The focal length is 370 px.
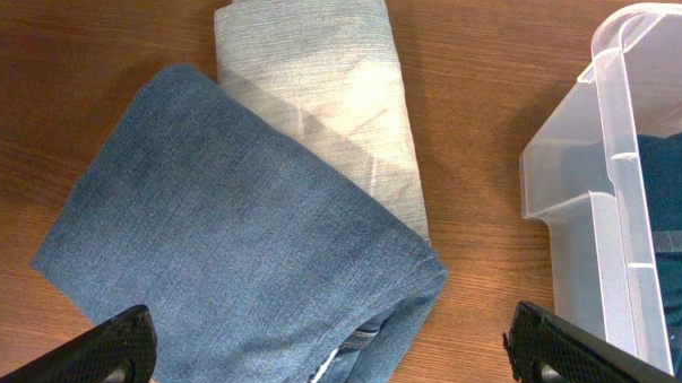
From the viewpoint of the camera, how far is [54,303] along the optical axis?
288 mm

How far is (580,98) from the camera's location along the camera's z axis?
8.72 inches

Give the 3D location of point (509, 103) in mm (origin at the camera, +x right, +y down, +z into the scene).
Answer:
(151, -79, 331)

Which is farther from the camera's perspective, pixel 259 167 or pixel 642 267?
pixel 259 167

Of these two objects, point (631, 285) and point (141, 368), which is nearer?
point (141, 368)

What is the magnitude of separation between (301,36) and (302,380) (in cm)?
24.6

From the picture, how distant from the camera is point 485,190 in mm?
308

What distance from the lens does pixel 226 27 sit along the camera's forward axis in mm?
291

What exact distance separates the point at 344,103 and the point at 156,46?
8.39 inches

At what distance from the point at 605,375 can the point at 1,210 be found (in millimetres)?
423

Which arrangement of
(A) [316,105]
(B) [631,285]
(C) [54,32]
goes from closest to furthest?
1. (B) [631,285]
2. (A) [316,105]
3. (C) [54,32]

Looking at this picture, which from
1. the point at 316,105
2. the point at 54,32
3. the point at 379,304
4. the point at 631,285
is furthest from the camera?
the point at 54,32

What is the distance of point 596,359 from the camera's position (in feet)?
0.22

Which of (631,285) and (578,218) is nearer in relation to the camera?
(631,285)

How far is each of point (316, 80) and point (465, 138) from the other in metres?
0.14

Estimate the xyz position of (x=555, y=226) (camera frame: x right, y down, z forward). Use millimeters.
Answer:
(165, 27, 283)

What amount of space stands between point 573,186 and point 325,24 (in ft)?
0.70

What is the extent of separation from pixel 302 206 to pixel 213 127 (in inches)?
3.17

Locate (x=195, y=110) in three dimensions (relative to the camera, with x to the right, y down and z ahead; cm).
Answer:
(-9.6, -5.4, 24.1)

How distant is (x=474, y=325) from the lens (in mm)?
277

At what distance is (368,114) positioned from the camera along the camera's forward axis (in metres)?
0.28

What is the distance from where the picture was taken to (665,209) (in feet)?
0.76

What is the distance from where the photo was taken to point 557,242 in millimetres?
283
